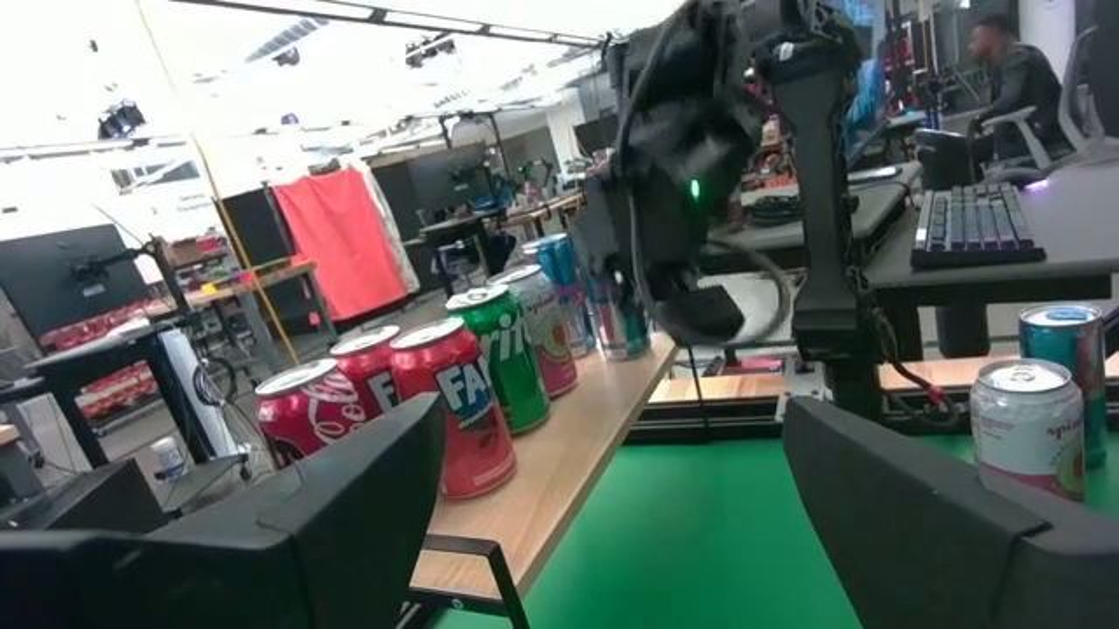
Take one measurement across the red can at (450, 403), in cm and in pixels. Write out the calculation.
Physical size ≈ 12.5 cm
Endpoints: (425, 326), (481, 493)
Apparent size = √((481 − 425)² + (493 − 326)²) = 176 px
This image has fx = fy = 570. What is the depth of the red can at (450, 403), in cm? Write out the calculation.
Depth = focal length × physical size ÷ apparent size = 570 × 12.5 ÷ 176 = 40.5 cm
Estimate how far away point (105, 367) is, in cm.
270.0
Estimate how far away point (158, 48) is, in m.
4.336
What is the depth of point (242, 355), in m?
3.836
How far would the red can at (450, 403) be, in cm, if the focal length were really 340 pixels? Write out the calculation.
Depth = focal length × physical size ÷ apparent size = 340 × 12.5 ÷ 176 = 24.1 cm
